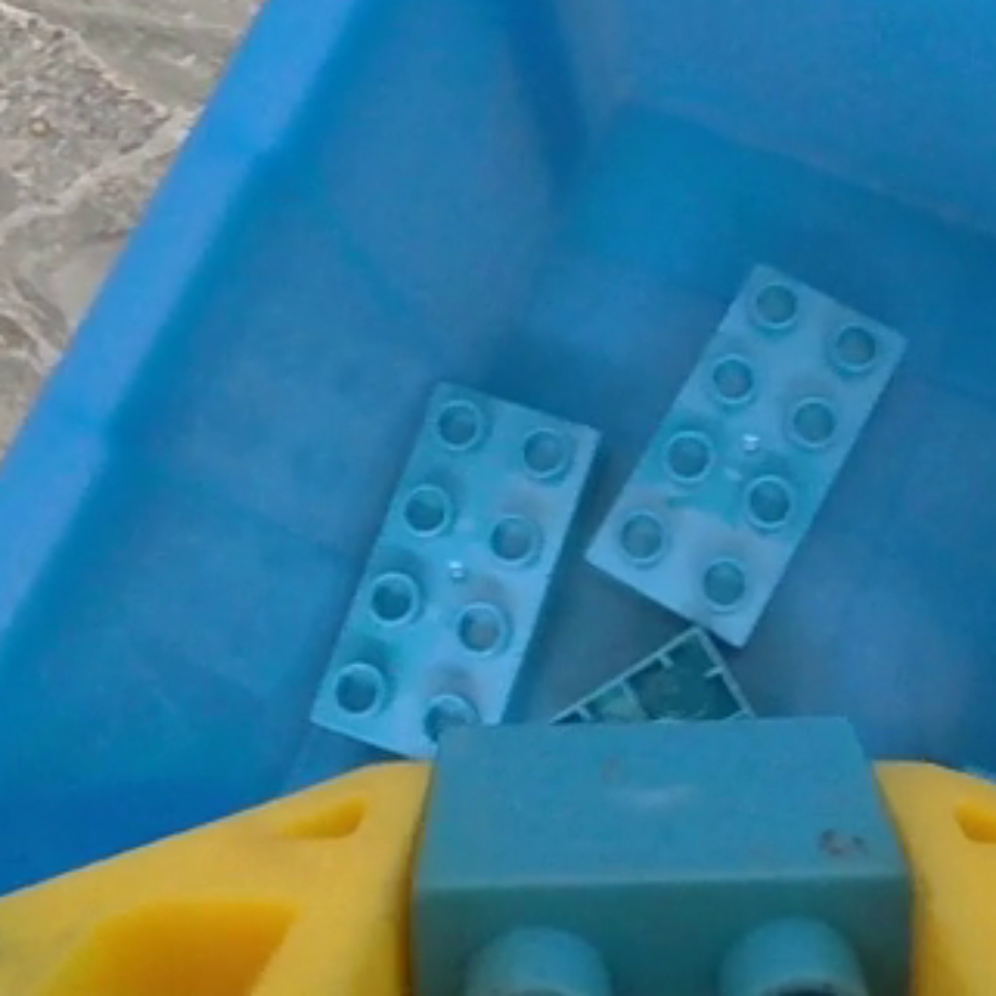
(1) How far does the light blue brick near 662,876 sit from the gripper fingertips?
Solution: about 22 mm
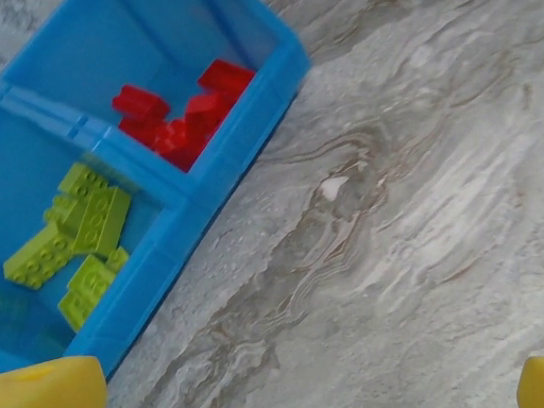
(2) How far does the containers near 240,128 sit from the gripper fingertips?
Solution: about 249 mm
